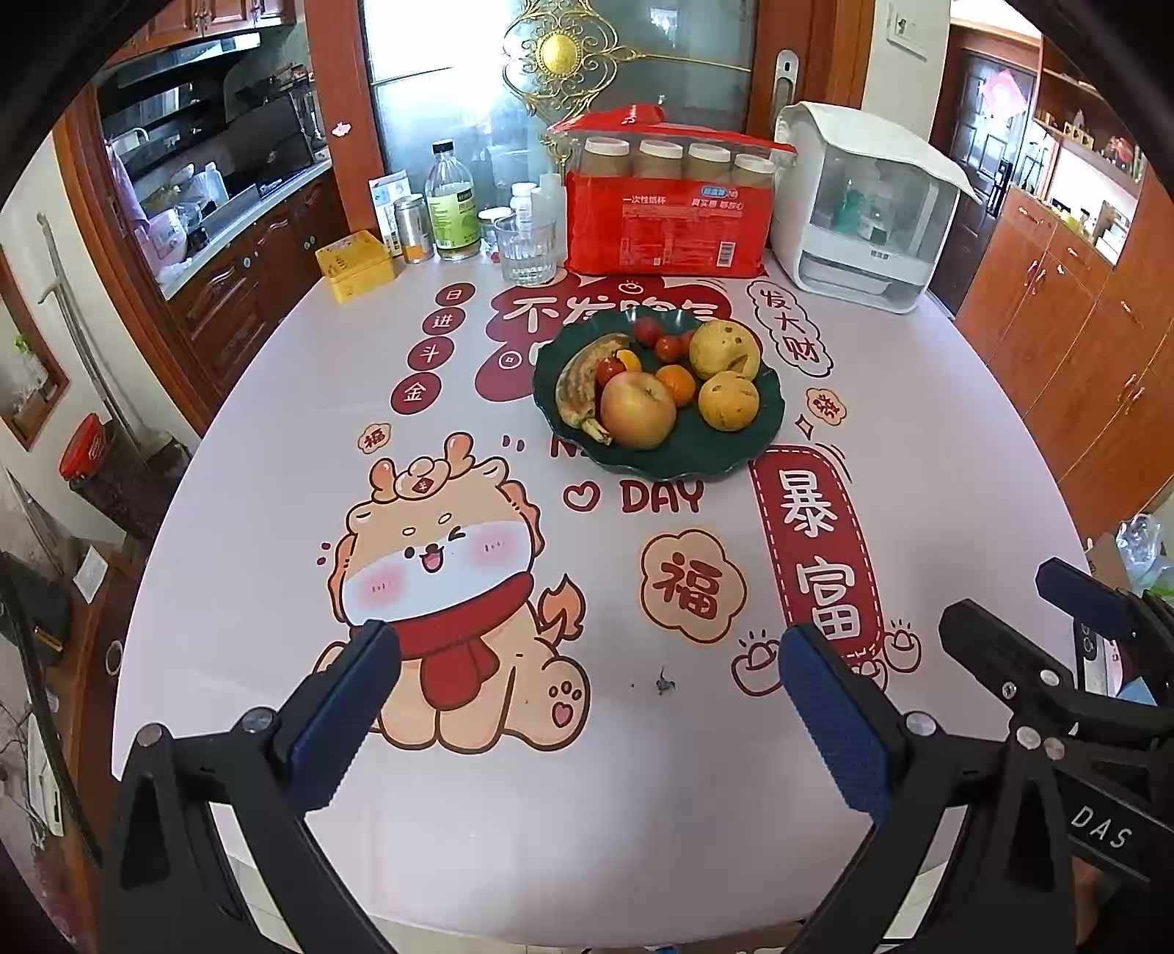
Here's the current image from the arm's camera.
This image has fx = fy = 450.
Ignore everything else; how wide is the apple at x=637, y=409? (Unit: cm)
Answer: It measures about 6.2 centimeters.
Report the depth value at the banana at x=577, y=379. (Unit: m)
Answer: That's 0.386 meters.
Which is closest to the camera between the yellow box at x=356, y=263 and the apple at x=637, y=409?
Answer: The apple is closer.
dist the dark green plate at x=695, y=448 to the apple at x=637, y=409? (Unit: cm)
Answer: Around 7.3 centimeters.
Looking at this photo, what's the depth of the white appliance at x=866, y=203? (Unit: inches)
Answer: Maybe 17.2 inches.
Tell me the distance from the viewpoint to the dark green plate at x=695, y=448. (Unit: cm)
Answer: Estimated at 38.5 centimeters.
